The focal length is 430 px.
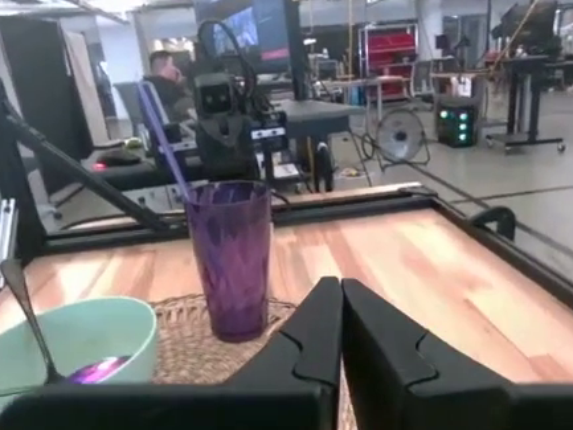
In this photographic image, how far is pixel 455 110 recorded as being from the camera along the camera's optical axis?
4.733 meters

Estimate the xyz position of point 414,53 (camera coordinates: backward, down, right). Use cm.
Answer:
(-492.7, -187.9, 149.8)

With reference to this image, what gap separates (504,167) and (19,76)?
168.32 inches

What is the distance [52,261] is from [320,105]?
2.778ft

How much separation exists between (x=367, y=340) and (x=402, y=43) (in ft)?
17.685

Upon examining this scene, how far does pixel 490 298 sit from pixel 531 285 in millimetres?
64

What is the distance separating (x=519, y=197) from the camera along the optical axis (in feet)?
10.605

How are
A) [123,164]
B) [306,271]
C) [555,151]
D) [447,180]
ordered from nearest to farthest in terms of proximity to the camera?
[306,271] < [123,164] < [447,180] < [555,151]

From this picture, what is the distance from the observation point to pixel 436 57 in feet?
16.325

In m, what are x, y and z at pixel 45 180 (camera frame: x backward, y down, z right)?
(-3.656, -0.288, -2.025)

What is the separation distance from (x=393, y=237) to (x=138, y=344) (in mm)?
428

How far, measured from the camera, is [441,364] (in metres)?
0.061

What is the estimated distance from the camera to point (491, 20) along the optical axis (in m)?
4.775

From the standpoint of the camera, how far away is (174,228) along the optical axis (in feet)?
2.486

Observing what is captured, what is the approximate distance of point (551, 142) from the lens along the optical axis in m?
4.627

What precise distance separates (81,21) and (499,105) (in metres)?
4.844

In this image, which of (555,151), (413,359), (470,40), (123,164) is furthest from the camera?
(470,40)

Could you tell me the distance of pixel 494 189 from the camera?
3.495m

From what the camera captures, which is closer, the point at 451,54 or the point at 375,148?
the point at 375,148

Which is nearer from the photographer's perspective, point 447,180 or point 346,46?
point 447,180

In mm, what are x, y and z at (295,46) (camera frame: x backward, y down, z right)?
(-1048, -411, 24)

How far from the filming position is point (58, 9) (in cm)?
450.5

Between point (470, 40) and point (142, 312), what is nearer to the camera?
point (142, 312)
